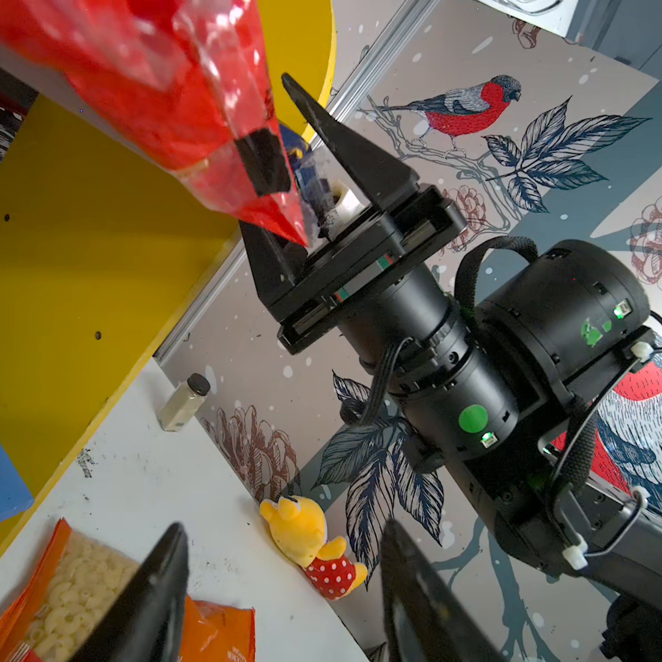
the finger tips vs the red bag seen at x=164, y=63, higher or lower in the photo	Lower
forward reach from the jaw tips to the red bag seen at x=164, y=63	2.7 cm
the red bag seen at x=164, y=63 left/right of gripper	Left
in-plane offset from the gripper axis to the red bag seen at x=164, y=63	2.4 cm to the left and 9.8 cm up
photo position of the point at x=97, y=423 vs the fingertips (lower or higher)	Higher
